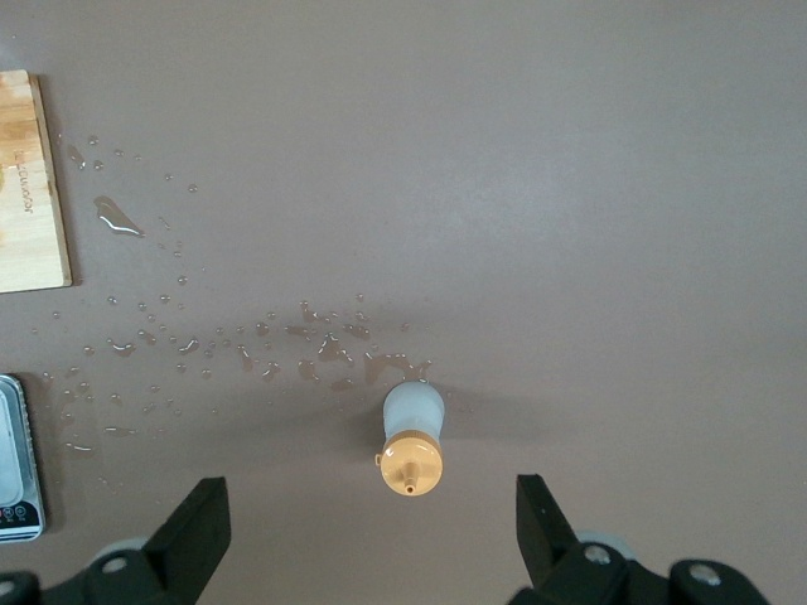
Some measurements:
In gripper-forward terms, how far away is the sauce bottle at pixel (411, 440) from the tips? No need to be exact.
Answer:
24 cm.
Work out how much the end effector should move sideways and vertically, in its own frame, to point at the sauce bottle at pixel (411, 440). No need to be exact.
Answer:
2 cm right; 9 cm down.
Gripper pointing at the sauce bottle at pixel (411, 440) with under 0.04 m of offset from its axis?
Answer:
No.
